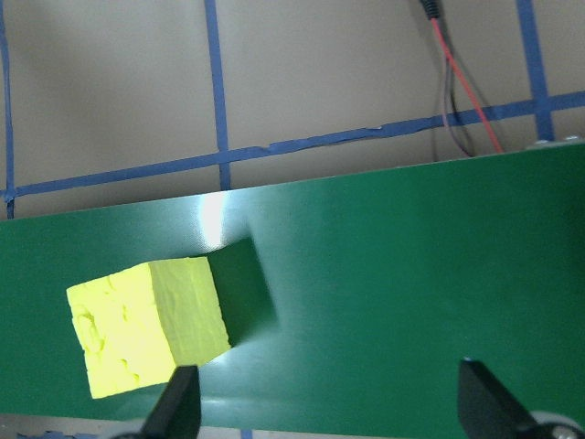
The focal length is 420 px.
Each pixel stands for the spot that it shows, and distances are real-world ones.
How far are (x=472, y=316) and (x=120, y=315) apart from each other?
193mm

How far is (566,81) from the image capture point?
0.905 ft

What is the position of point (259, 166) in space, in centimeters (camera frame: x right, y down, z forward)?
(-3.0, -4.2, 34.3)

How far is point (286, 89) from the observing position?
0.337 meters

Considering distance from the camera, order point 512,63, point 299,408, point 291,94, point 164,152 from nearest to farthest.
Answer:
1. point 299,408
2. point 512,63
3. point 291,94
4. point 164,152

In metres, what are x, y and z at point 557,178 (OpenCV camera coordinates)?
(0.133, -0.021, 0.215)

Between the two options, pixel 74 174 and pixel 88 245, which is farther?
pixel 74 174

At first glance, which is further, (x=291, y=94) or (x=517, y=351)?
(x=291, y=94)

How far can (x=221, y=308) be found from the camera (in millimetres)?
274

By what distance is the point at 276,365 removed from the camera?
0.851ft

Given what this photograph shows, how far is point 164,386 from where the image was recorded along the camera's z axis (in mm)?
283

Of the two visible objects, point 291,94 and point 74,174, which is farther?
point 74,174

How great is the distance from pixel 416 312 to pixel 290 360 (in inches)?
3.19

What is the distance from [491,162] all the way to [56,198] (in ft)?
1.260

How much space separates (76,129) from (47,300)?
0.172 m

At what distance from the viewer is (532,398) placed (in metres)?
0.213

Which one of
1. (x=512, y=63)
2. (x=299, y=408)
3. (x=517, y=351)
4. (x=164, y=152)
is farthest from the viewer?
(x=164, y=152)

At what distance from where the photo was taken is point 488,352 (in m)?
0.222

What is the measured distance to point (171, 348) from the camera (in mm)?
226

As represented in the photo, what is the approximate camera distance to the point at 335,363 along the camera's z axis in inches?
9.74

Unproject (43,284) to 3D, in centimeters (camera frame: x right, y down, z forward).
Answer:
(-19.2, 5.0, 32.1)

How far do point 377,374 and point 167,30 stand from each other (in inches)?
12.99

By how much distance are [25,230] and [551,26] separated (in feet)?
1.335
